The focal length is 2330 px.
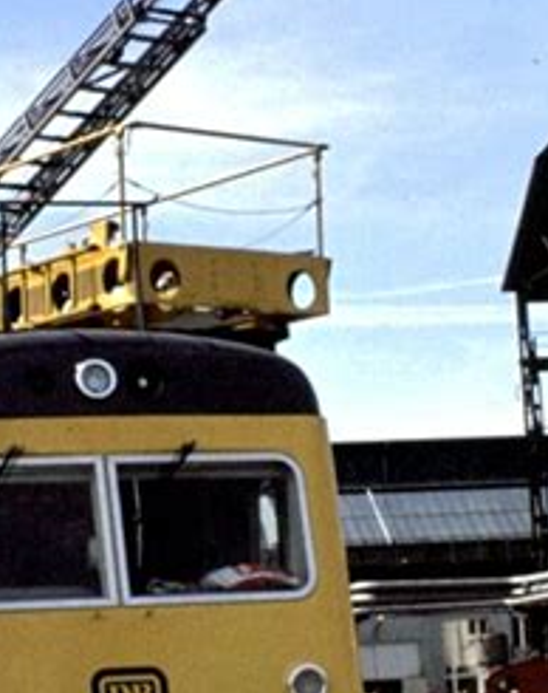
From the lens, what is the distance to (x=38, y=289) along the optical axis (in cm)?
1580

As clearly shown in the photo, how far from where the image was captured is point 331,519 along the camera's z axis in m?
10.9

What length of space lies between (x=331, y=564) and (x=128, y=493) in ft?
3.43

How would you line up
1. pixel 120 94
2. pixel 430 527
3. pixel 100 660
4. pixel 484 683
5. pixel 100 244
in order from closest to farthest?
1. pixel 100 660
2. pixel 100 244
3. pixel 120 94
4. pixel 484 683
5. pixel 430 527

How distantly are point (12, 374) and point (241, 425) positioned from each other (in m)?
1.11

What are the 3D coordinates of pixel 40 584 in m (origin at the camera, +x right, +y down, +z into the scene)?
(-1.03, 1.05, 10.26)

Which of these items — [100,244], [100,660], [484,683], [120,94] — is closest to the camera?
[100,660]

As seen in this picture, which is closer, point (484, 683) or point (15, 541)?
point (15, 541)

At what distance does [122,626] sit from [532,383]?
42.9 metres

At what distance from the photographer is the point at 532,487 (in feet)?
173

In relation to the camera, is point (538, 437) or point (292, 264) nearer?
point (292, 264)

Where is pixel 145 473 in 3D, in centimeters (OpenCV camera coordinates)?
(-58, 58, 1059)

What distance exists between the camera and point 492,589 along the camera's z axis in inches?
1615

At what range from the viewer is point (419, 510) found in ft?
212

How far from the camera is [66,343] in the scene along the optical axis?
34.9ft

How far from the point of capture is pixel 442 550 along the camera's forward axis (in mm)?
63256

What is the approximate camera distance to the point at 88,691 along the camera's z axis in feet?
33.2

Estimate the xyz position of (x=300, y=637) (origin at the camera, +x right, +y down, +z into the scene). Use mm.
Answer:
(120, 1319, 10630)

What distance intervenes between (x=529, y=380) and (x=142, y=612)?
42.8m

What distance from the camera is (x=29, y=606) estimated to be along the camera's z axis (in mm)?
10129

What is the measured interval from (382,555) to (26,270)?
46745 millimetres

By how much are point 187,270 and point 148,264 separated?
0.30 meters

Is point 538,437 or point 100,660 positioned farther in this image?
point 538,437
